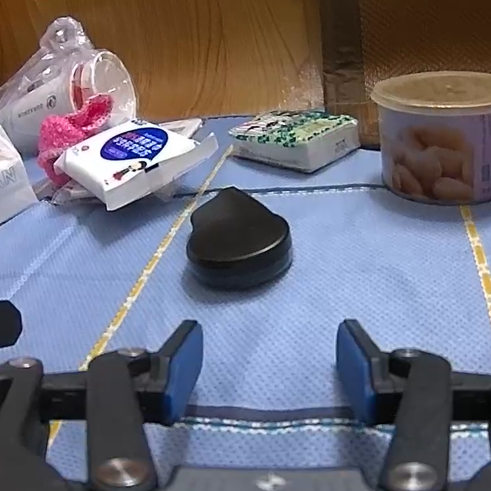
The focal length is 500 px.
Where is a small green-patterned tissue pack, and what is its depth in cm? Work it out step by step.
Pixel: (293, 129)
Edge pixels: (231, 146), (359, 138)
Apparent span = sqrt((359 - 231)^2 + (146 - 138)^2) = 128 px
Physical span ≈ 9.2 cm
Depth = focal length * physical span / apparent span = 500 * 9.2 / 128 = 35.9 cm
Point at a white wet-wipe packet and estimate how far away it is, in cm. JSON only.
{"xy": [134, 152], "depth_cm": 31.7}
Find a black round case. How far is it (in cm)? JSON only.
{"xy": [236, 235], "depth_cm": 23.2}
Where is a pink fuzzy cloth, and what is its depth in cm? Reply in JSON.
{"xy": [68, 126], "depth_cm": 34.9}
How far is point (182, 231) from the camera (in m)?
0.279
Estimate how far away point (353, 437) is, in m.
0.142
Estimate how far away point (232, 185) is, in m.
0.323
